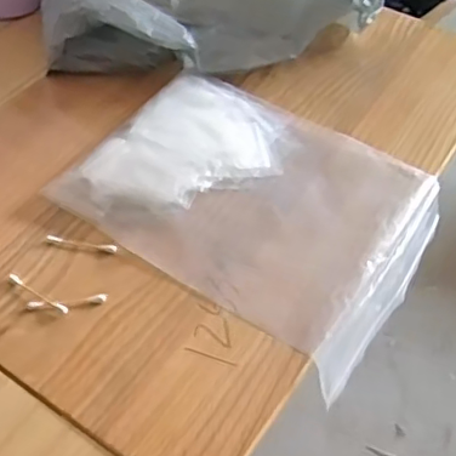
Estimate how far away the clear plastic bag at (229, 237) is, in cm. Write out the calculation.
Edges: (140, 107), (400, 303)
Physical size ≈ 36.2 cm
Size in the image = sqrt((400 - 140)^2 + (303 - 107)^2) = 326 px
Focal length ≈ 680 px
Distance from the camera = focal length * physical size / size in the image = 680 * 36.2 / 326 = 75.5 cm
